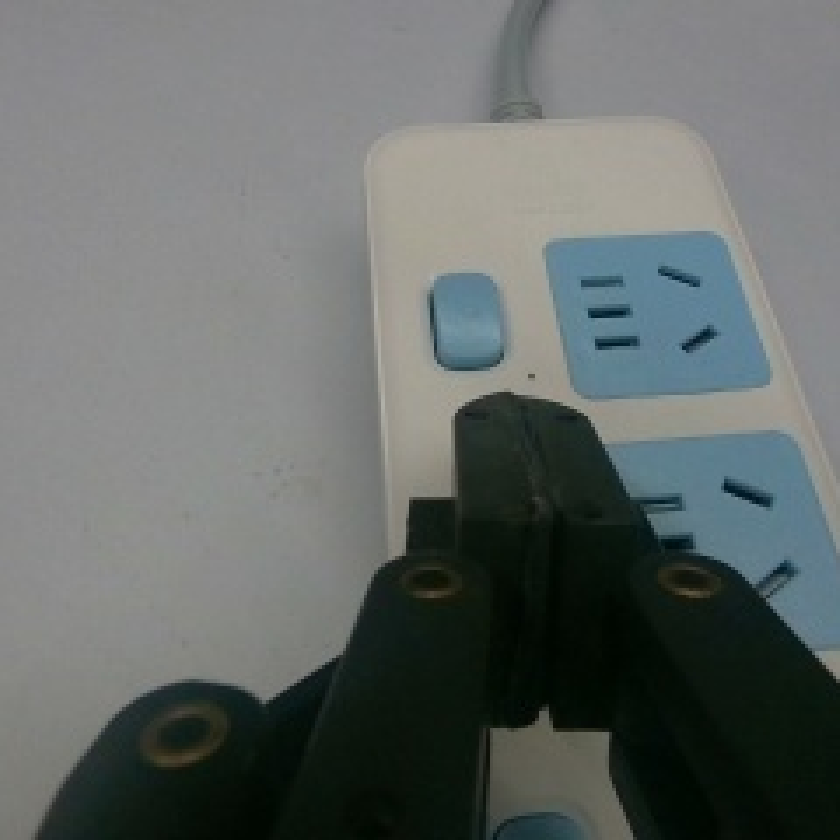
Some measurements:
1. For a two-finger grasp, how wide is the blue switch at x=467, y=292?
Approx. 1.2 centimetres
2. What is the distance between the blue switch at x=467, y=292 and the power strip at x=568, y=288, measured point to point?
Approx. 1.8 centimetres
3. Camera-to-blue switch at x=467, y=292 range?
Approx. 13.0 centimetres
